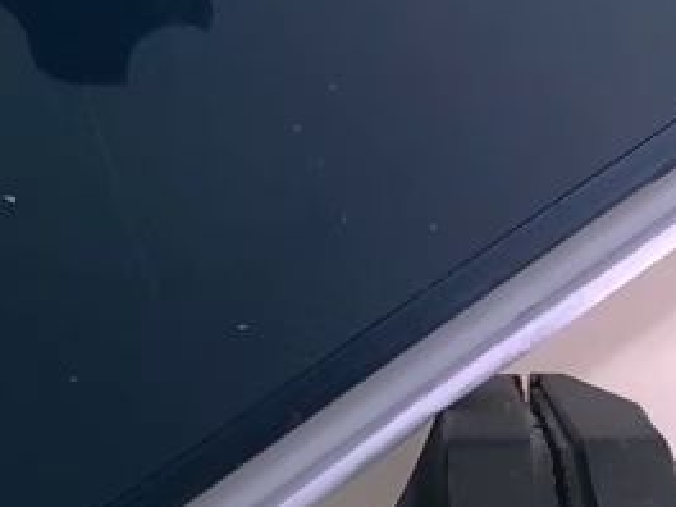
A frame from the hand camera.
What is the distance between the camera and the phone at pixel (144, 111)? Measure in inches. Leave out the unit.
3.5
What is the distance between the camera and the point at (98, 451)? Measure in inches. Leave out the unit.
3.4
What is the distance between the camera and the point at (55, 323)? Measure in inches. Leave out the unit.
3.5
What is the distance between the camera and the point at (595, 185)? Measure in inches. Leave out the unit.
3.8
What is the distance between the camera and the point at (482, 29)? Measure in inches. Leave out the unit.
3.8
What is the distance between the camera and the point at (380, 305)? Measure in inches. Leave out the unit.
3.6
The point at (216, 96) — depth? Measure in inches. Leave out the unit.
3.5
